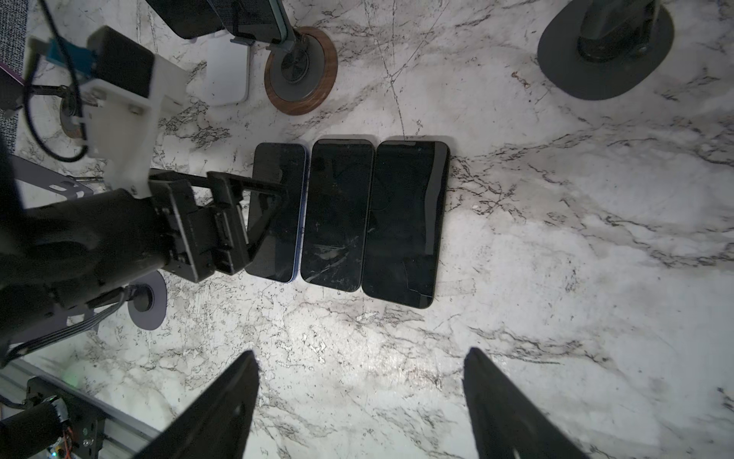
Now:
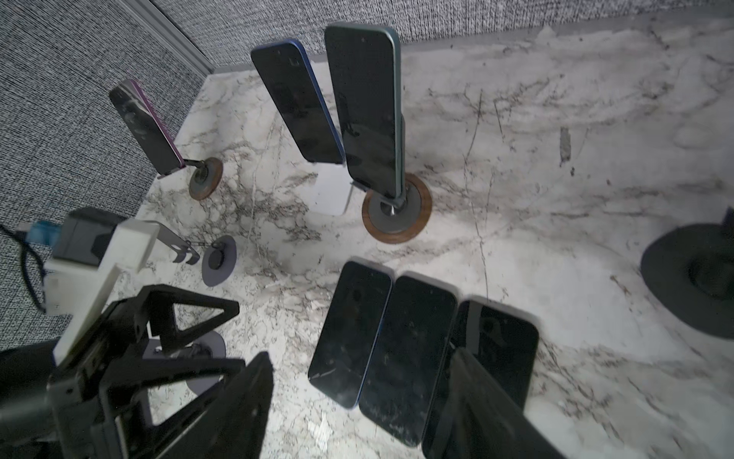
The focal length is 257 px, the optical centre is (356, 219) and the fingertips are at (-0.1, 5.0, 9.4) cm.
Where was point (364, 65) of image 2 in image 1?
out of view
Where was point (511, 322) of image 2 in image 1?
[423, 150]
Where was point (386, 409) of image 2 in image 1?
[325, 269]
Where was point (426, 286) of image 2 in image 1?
[341, 143]
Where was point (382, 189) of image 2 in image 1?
[268, 38]
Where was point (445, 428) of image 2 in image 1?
[379, 264]
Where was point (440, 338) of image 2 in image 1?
[363, 189]
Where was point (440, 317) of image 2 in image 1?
[360, 169]
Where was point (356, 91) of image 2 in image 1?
out of view
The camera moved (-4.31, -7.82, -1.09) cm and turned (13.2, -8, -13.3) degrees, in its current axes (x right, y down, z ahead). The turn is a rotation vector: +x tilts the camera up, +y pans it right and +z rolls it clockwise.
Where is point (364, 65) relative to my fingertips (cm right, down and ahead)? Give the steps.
Match in image 1: out of view, so can't triangulate
Depth ≈ 19.4 cm
Right of the camera ≈ 0.6 cm
Down from the camera ≈ -10.9 cm
From the fingertips = (right, down, depth) − fingertips = (0.6, -10.9, 19.4) − (-0.1, 5.0, 9.4) = (0.7, -15.9, 10.0) cm
Would the fingertips close on that exact spot? no
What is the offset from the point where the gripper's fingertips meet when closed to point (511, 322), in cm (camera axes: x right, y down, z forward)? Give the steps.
Match in image 1: (423, 150)
Lens distortion: small, but non-square pixels can throw off triangulation
Depth ≈ 24.4 cm
Right of the camera ≈ 14.8 cm
Down from the camera ≈ 9.1 cm
From the fingertips = (right, down, depth) − fingertips = (14.8, 9.1, 24.4) − (-0.1, 5.0, 9.4) = (14.9, 4.1, 15.0) cm
Would the fingertips close on that exact spot? no
